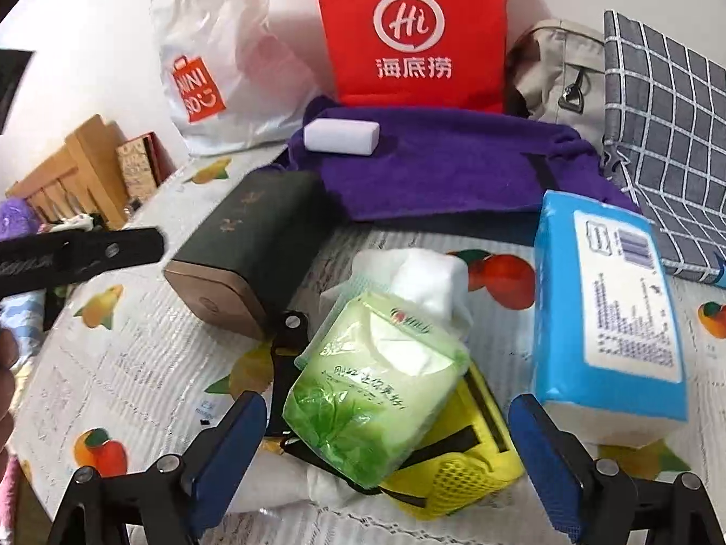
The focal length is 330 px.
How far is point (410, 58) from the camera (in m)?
0.329
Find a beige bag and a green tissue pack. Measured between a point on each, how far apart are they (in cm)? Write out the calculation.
Beige bag: pixel (557, 60), depth ≈ 29.0 cm
Green tissue pack: pixel (382, 373), depth ≈ 13.3 cm
Difference across the image ≈ 39.3 cm
Depth difference = 29.0 − 13.3 = 15.7 cm
Straight-line distance = √(difference across the image² + depth difference²) = √(39.3² + 15.7²) = 42.3 cm
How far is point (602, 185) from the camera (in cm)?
25.7
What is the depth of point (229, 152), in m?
0.424
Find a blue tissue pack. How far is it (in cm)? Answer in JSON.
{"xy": [607, 351], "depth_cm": 13.3}
